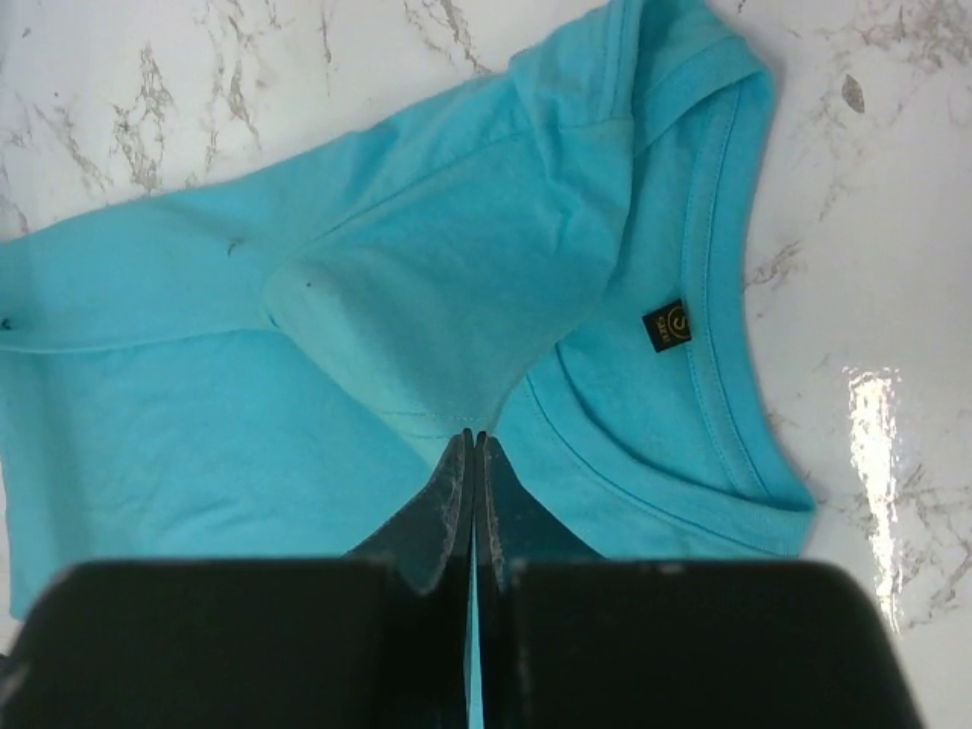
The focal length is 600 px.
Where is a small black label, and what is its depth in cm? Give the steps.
Location: (665, 325)
Opposite edges: (649, 335), (686, 319)
Apparent size = √((686 - 649)² + (335 - 319)²) = 40 px
Actual size ≈ 1.6 cm
Depth = focal length × actual size / apparent size = 600 × 1.6 / 40 = 24.0 cm
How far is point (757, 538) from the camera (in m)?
0.232
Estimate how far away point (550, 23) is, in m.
0.256
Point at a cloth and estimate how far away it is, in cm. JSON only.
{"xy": [245, 360], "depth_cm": 36.4}
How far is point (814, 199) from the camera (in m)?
0.215
